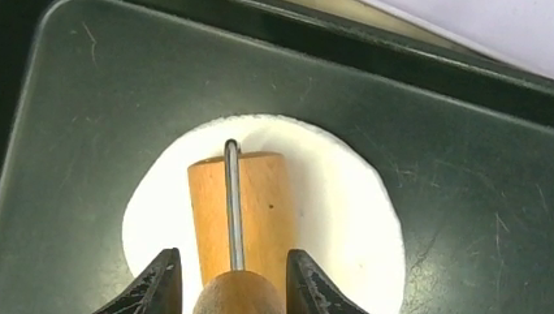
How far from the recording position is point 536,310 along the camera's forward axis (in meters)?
0.252

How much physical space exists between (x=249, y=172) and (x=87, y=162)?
94mm

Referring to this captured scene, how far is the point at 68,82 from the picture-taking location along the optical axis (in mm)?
261

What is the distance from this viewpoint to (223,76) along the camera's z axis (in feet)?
0.841

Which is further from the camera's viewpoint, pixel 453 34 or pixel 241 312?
pixel 453 34

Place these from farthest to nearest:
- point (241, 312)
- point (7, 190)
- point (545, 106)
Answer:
1. point (7, 190)
2. point (545, 106)
3. point (241, 312)

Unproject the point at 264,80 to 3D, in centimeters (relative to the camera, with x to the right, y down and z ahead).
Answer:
(-0.6, -3.4, 25.5)

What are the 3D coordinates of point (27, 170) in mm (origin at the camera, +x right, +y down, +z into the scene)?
(-120, 6, 264)

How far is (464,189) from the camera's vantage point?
0.252 meters

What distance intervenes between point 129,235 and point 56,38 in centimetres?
9.8

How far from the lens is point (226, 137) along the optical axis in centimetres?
25.0

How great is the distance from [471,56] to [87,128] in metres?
0.171

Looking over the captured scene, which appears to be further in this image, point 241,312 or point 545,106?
point 545,106

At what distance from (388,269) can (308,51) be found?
0.100 meters

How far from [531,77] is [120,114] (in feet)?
0.579

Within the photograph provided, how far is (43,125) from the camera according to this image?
26.3cm

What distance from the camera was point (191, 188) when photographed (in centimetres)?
21.6

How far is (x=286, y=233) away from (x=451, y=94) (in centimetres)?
9.8

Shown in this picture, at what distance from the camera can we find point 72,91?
0.261 meters

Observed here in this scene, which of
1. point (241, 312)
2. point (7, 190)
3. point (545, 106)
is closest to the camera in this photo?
point (241, 312)

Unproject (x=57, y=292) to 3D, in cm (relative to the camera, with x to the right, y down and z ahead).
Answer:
(-10.7, 6.6, 26.6)

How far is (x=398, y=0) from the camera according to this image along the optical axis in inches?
9.84
